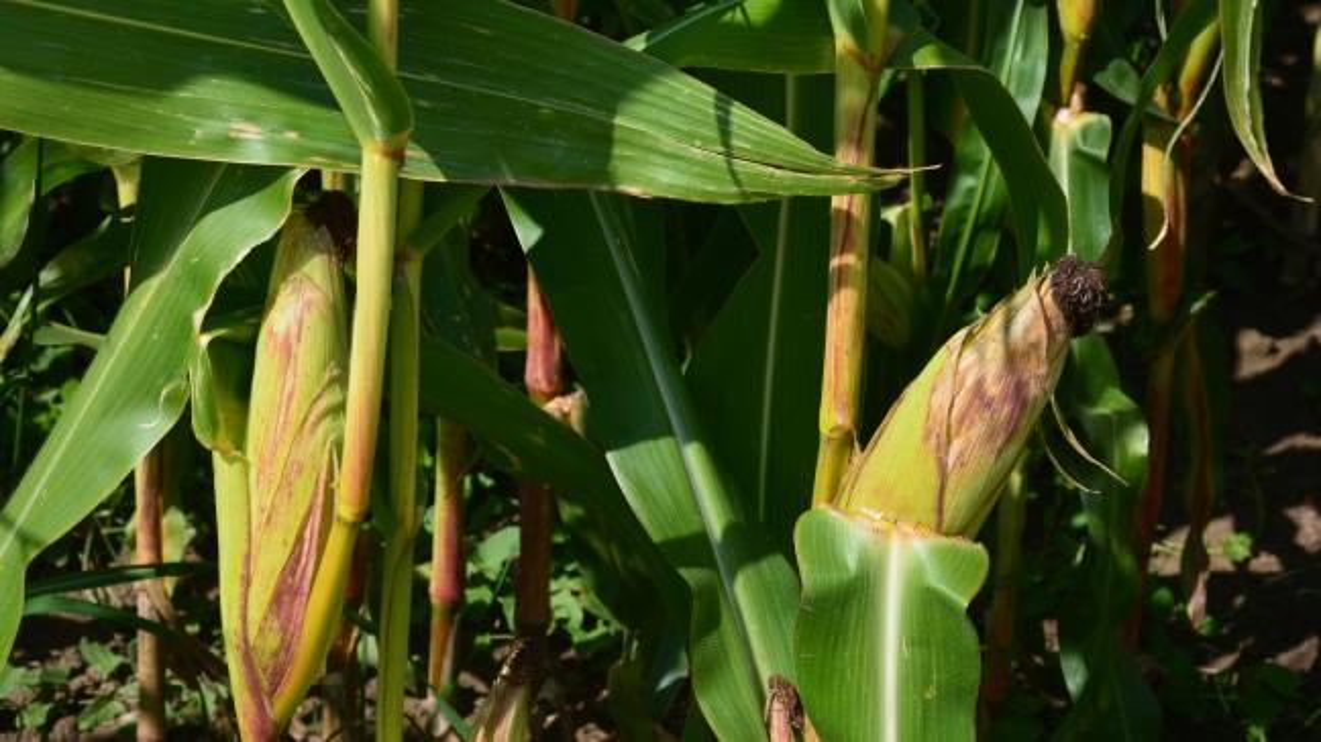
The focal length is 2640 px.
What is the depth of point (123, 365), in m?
1.51
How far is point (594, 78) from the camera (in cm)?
148.2
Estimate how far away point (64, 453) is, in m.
1.49
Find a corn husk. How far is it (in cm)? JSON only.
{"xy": [973, 408], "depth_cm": 147.0}
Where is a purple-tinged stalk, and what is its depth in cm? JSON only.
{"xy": [535, 492], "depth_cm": 194.0}
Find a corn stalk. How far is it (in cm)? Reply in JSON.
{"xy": [1169, 316], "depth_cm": 210.2}
